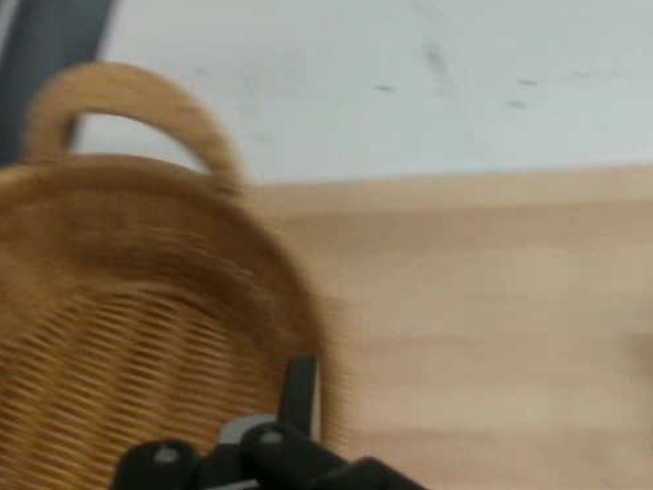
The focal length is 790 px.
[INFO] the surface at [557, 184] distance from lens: 42.7 cm.
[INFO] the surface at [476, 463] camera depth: 38.6 cm.
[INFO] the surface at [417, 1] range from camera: 48.6 cm.
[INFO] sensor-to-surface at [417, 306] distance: 41.6 cm.
